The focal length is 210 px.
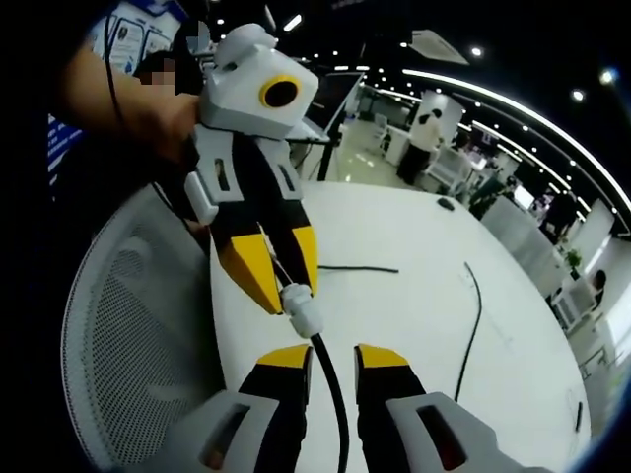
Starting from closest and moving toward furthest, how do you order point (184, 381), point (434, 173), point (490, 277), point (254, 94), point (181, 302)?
point (254, 94) → point (184, 381) → point (181, 302) → point (490, 277) → point (434, 173)

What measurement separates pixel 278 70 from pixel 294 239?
107mm

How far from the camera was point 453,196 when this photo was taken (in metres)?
2.721

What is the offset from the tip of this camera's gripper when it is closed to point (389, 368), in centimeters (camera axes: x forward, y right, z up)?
(-4.8, 2.5, 0.8)

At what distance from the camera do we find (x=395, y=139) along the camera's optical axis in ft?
12.368

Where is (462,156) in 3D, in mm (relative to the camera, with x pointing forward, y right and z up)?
(2224, 1902, 1231)

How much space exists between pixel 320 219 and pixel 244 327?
0.324 meters

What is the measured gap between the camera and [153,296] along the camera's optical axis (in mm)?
193

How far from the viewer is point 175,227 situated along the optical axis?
0.274 metres

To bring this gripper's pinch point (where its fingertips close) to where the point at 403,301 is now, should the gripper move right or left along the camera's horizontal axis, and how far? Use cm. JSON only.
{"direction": "right", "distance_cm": 15.1}

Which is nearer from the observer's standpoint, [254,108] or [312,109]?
[254,108]

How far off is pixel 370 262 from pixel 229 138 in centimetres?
37.9

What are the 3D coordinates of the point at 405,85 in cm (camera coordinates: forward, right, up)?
(451.4, 241.3, 478.3)

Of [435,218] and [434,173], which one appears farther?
[434,173]

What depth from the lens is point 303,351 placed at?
9.3 cm

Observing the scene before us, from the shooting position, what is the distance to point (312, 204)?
21.75 inches

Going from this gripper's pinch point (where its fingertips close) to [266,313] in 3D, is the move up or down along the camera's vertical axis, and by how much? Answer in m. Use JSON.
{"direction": "down", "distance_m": 0.040}

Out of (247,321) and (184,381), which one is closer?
(184,381)

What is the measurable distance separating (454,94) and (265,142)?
6.393 meters

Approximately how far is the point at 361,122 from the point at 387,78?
1.832 metres

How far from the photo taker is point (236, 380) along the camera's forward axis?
20.4cm

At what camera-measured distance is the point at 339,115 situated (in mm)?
618

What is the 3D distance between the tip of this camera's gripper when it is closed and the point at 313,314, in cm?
3.1

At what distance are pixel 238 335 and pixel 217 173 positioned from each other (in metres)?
0.230

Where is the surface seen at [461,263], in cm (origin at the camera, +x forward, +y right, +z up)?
(54.3, 42.2, -5.6)

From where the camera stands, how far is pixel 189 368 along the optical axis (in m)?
0.191

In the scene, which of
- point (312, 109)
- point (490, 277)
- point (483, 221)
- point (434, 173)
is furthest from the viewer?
point (434, 173)
